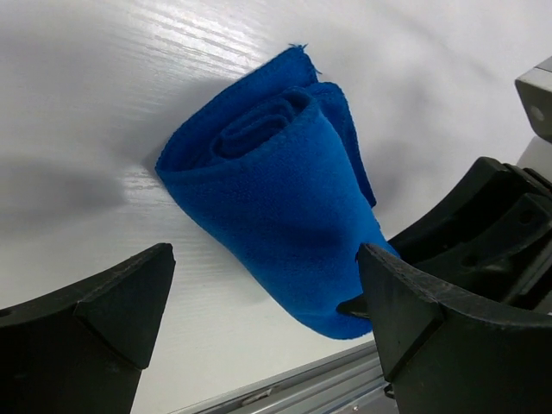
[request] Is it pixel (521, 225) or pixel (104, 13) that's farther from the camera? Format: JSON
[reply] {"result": "pixel (521, 225)"}
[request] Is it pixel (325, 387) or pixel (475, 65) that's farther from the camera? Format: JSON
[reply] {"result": "pixel (325, 387)"}
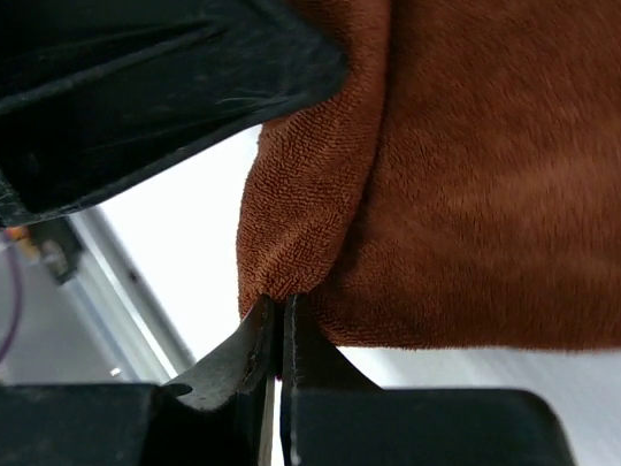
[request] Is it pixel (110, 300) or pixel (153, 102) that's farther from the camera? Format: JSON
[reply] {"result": "pixel (110, 300)"}
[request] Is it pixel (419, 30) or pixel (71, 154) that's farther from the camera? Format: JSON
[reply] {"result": "pixel (419, 30)"}
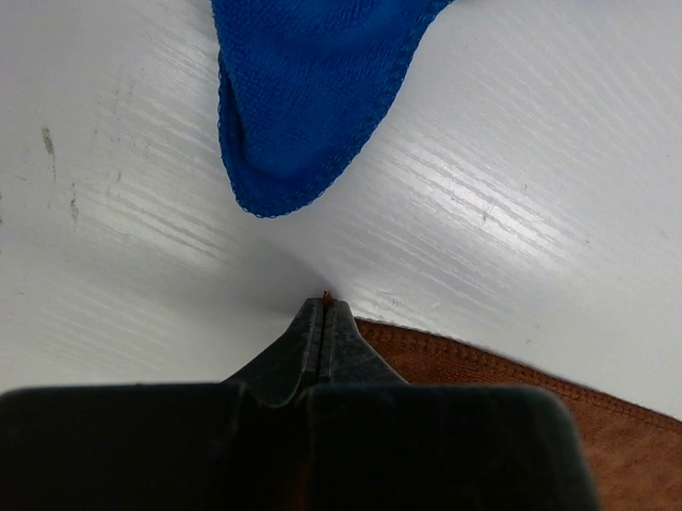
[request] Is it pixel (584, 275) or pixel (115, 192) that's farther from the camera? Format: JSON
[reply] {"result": "pixel (584, 275)"}
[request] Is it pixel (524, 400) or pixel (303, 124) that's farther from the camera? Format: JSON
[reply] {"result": "pixel (303, 124)"}
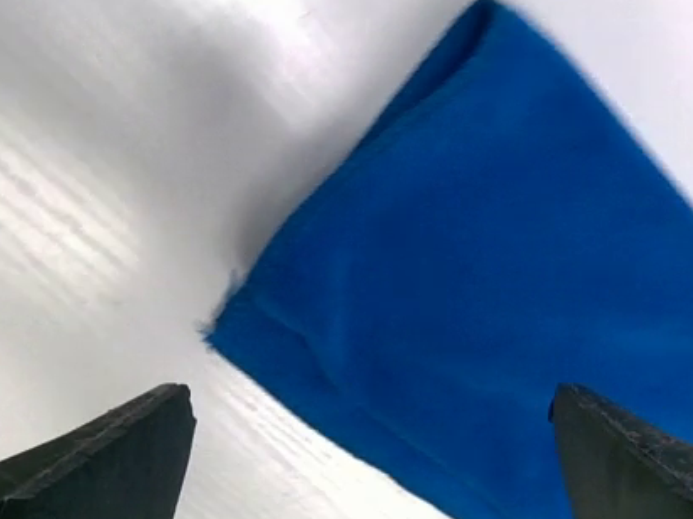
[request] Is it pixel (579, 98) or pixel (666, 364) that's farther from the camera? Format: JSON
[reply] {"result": "pixel (666, 364)"}
